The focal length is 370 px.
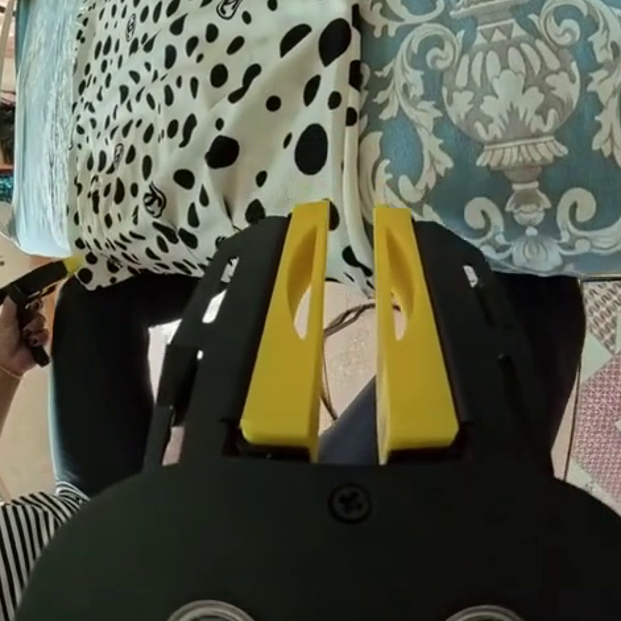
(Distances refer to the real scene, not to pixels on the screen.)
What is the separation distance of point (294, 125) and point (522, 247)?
0.204m

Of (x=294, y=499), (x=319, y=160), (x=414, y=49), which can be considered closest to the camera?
(x=294, y=499)

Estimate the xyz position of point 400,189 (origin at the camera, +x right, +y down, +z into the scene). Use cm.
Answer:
(6.3, -8.4, 24.3)

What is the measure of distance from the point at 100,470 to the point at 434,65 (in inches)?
28.78

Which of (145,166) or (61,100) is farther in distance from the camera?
(61,100)

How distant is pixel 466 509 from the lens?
51mm

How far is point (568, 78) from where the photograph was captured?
15.6cm

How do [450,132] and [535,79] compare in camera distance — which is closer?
[535,79]

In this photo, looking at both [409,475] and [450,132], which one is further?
[450,132]

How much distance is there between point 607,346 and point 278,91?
3.050ft

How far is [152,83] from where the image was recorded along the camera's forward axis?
0.428 m

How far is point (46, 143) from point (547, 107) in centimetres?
123.1

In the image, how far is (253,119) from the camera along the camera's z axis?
0.302m

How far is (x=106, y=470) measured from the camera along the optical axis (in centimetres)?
57.0

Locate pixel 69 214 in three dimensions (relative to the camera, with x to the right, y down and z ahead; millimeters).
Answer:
(-516, -173, 678)

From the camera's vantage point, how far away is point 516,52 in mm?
170

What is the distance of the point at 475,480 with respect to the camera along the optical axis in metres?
0.054

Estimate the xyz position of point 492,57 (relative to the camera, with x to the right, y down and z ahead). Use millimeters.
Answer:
(118, -159, 181)

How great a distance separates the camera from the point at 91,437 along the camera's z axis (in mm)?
599

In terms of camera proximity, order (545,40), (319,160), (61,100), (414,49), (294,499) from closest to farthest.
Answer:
(294,499), (545,40), (414,49), (319,160), (61,100)

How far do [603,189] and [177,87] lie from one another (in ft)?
1.499

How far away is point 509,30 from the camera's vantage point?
16.8 cm

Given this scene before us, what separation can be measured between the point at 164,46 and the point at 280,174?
0.314m
